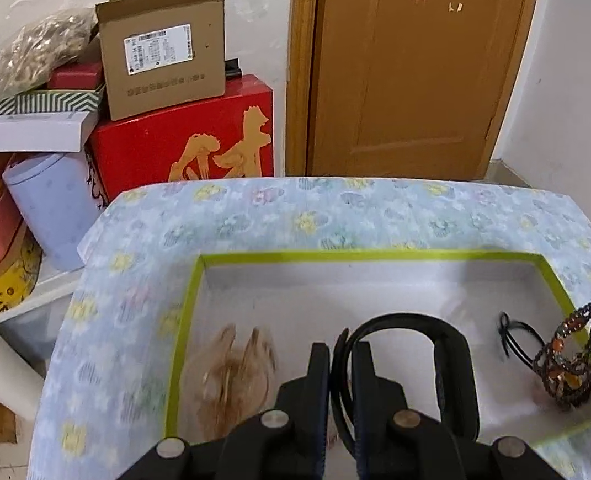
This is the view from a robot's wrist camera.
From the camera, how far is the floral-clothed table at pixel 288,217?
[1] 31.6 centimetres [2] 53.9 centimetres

[1]

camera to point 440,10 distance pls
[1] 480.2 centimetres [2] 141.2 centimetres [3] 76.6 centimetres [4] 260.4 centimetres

[3]

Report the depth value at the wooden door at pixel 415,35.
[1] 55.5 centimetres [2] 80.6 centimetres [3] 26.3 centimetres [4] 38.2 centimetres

[2]

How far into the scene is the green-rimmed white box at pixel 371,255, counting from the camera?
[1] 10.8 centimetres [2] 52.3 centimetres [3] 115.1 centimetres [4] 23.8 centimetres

[4]

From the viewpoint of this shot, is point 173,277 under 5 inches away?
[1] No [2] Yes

[1]

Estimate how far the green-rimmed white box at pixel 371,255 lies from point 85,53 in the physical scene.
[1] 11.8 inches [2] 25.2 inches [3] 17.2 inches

[2]

